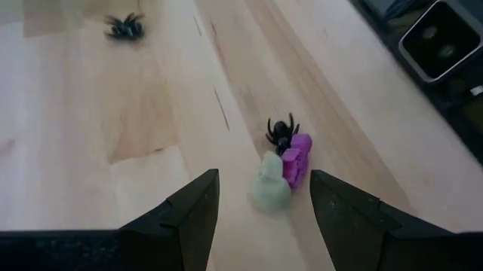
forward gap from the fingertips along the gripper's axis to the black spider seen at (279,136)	5.4 centimeters
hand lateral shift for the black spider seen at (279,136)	1.3 centimeters right
